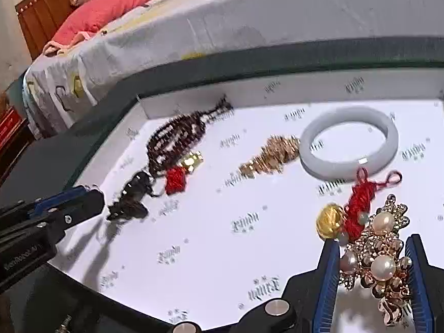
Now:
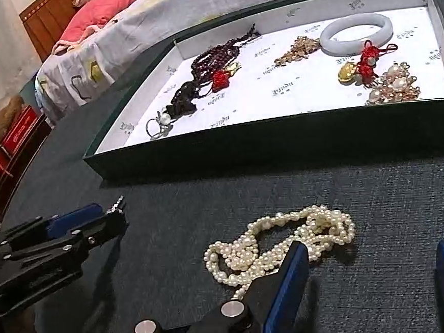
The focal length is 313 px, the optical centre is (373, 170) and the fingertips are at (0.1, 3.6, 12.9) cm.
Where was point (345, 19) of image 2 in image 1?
[338, 108]
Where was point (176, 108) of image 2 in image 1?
[125, 209]
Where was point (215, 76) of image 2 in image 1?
[170, 170]
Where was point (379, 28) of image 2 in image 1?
[380, 137]
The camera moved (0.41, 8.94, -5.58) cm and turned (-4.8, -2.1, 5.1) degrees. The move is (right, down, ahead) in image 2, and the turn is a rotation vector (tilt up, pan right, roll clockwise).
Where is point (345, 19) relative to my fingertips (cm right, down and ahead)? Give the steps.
Match in image 1: (338, 108)
Lens distortion: too large to triangulate
Depth by eye ≈ 28.6 cm
Right of the camera ≈ -2.7 cm
Down from the camera ≈ -15.1 cm
From the fingertips = (right, down, depth) - fingertips = (-2.7, -15.1, 28.6) - (0.1, 3.6, 12.9) = (-2.8, -18.7, 15.7) cm
Between the fingers? no
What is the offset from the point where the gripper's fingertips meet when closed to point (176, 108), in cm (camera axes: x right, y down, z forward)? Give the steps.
Match in image 1: (125, 209)
Lens distortion: too large to triangulate
Depth by eye ≈ 24.7 cm
Right of the camera ≈ -18.4 cm
Down from the camera ≈ -5.8 cm
From the fingertips = (right, down, depth) - fingertips = (-18.4, -5.8, 24.7) - (0.1, 3.6, 12.9) = (-18.5, -9.4, 11.8) cm
Between the fingers? no
